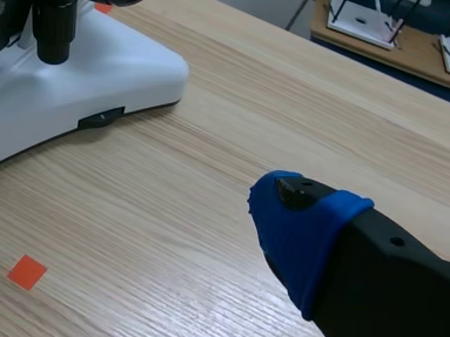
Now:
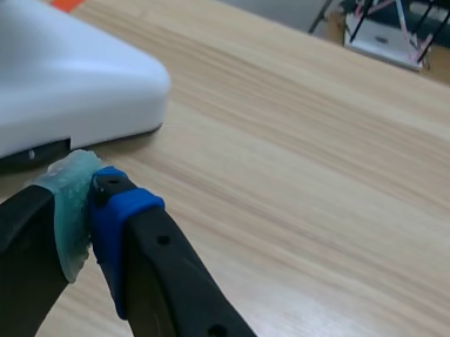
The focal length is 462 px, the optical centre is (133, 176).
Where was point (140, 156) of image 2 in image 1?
[166, 119]
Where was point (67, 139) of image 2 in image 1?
[123, 107]
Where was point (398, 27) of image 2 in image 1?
[375, 10]
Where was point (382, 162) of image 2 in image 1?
[328, 128]
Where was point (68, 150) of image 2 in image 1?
[122, 114]
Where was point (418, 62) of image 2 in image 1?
[390, 42]
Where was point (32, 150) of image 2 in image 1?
[102, 114]
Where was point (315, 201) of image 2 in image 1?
[279, 152]
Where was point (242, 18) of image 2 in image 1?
[238, 16]
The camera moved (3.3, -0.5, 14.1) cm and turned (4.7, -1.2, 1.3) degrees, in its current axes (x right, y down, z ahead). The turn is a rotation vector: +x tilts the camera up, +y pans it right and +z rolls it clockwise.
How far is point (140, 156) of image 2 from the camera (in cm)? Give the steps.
In image 1: (166, 119)
Lens distortion: small
Corrected for the turn = (166, 119) rotated by (-4.7, 1.2, -1.3) degrees = (175, 156)
Parallax in x = 175 − 140 = 35 px
Pixels from centre = 175 − 133 = 42 px
Depth = (focal length × move right − pixels from centre × move ahead) ÷ parallax = (462 × 3.3 − 42 × 14.1) ÷ 35 = (1524.6 − 592.2) ÷ 35 = 932.4 ÷ 35 = 26.6 cm
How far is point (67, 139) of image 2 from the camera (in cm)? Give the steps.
In image 1: (123, 107)
Lens distortion: small
Corrected for the turn = (123, 107) rotated by (-4.7, 1.2, -1.3) degrees = (132, 146)
Parallax in x = 132 − 67 = 65 px
Pixels from centre = 132 − 133 = -1 px
Depth = (focal length × move right − pixels from centre × move ahead) ÷ parallax = (462 × 3.3 − (-1) × 14.1) ÷ 65 = (1524.6 − (-14.1)) ÷ 65 = 1538.7 ÷ 65 = 23.7 cm
